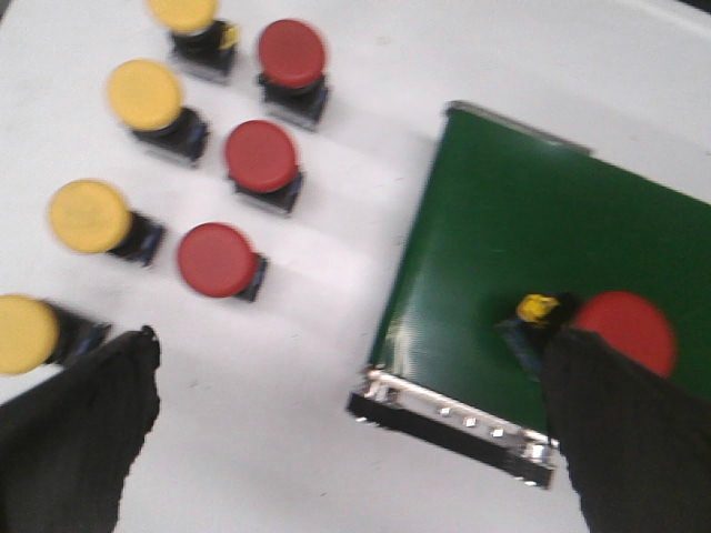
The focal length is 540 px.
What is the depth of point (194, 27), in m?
0.287
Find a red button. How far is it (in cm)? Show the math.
Pixel: (216, 255)
Opposite edges: (189, 233), (244, 288)
Apparent size = √((244 - 189)² + (288 - 233)²) = 78 px
Physical size ≈ 3.8 cm
Depth = focal length × physical size / apparent size = 540 × 3.8 / 78 = 26.3 cm
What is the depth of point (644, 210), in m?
0.293
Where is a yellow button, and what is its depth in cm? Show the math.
Pixel: (28, 321)
Opposite edges: (29, 298), (29, 370)
Apparent size = 370 - 298 = 72 px
Physical size ≈ 3.3 cm
Depth = focal length × physical size / apparent size = 540 × 3.3 / 72 = 24.8 cm
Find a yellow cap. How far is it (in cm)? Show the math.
Pixel: (90, 215)
Opposite edges: (72, 182), (106, 250)
Apparent size = √((106 - 72)² + (250 - 182)²) = 76 px
Physical size ≈ 3.7 cm
Depth = focal length × physical size / apparent size = 540 × 3.7 / 76 = 26.3 cm
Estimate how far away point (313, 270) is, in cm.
34.2
